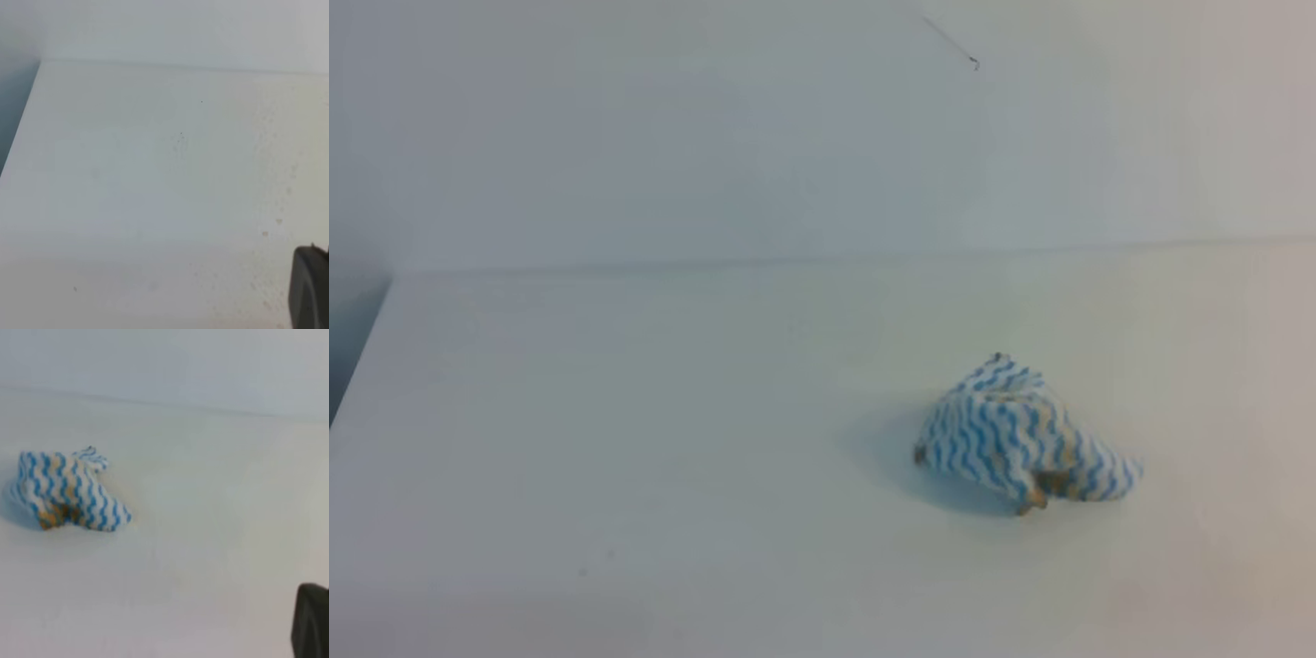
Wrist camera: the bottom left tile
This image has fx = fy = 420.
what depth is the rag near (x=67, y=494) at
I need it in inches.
approx. 16.8 in
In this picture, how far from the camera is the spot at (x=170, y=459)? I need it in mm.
approx. 548 mm
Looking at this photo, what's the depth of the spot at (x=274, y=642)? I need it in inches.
approx. 14.8 in
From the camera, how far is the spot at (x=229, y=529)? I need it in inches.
approx. 18.4 in
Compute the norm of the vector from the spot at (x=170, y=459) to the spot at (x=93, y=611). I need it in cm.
approx. 23.8 cm
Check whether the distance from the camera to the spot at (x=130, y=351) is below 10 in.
no
